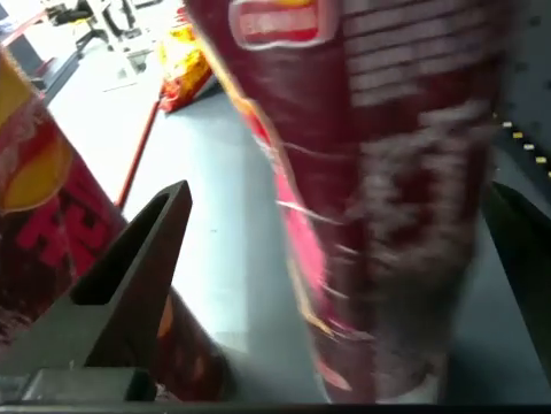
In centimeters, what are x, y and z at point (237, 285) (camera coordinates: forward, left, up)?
(24.7, 2.5, -5.1)

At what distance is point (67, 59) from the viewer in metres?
3.426

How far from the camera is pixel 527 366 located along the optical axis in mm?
176

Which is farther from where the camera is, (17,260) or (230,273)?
(230,273)

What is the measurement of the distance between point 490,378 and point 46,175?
0.689 ft

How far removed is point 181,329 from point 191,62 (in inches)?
13.59

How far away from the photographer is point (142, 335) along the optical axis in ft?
0.293

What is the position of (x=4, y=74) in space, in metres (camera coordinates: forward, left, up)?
(0.112, 0.077, 0.038)

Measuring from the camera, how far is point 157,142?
403 mm

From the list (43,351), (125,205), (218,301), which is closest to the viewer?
(43,351)

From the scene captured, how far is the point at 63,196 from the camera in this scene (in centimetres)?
13.9

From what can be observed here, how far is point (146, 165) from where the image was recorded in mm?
377

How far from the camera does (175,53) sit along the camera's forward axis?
0.447 metres

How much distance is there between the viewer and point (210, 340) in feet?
0.703

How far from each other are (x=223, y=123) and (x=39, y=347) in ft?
1.112

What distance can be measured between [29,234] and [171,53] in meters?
0.379

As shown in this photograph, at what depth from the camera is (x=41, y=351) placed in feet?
0.228

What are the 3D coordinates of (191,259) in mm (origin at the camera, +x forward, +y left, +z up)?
(274, 60, -37)

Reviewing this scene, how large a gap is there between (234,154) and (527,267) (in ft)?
0.936

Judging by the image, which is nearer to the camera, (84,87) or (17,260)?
(17,260)

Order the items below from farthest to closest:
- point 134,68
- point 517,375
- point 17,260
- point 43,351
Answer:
point 134,68, point 517,375, point 17,260, point 43,351

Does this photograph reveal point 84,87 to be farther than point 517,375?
Yes

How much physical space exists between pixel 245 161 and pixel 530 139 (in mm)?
219
